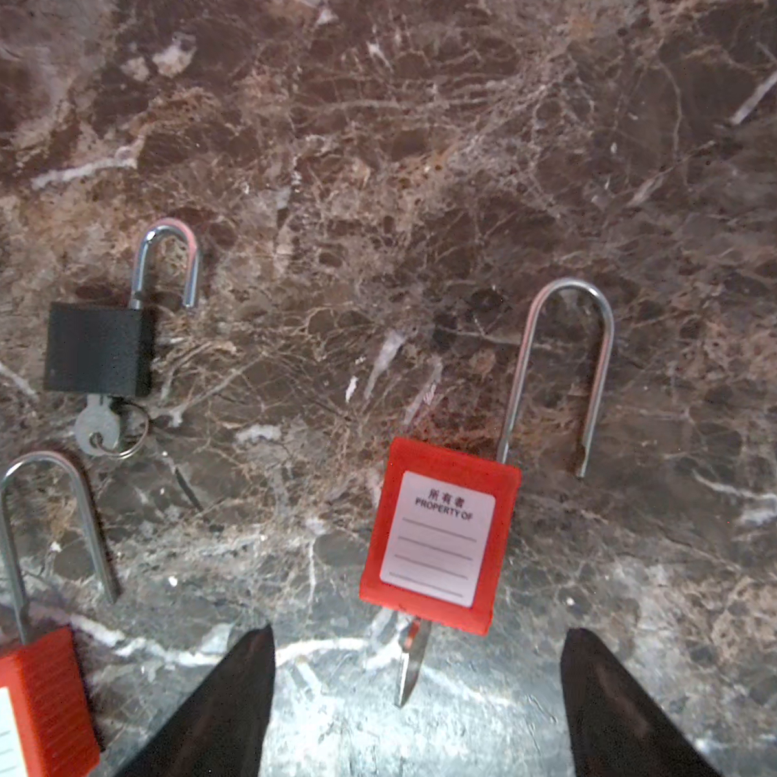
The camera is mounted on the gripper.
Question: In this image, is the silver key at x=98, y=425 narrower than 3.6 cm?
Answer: Yes.

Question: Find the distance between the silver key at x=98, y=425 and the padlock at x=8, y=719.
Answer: Somewhere around 8.9 cm.

